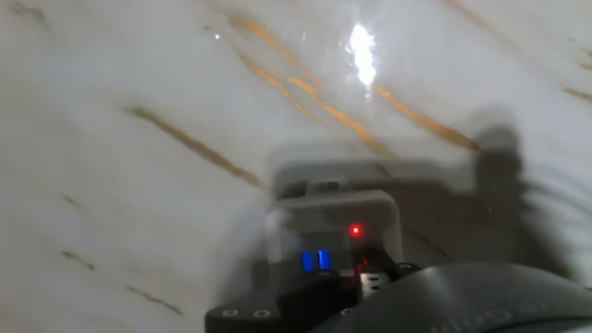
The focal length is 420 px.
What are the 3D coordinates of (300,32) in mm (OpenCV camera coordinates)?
(-1, -73, 224)

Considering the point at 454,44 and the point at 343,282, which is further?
the point at 454,44

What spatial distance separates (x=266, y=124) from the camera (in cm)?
23.3

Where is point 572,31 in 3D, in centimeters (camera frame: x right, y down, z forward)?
(14.1, -7.1, 21.9)

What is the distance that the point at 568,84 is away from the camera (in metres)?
0.223

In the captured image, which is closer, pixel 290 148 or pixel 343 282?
pixel 343 282

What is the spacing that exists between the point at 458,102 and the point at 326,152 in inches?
3.00

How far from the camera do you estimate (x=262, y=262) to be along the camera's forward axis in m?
0.247

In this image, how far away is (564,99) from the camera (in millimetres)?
225

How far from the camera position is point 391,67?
22.6 cm

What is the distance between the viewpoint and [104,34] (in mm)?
229

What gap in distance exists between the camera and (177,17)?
0.226 m

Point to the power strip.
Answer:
(335, 227)

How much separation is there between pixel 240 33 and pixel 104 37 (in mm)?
74

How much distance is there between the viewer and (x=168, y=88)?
0.762 ft

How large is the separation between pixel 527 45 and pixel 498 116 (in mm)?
39

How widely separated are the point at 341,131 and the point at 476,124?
0.073 metres
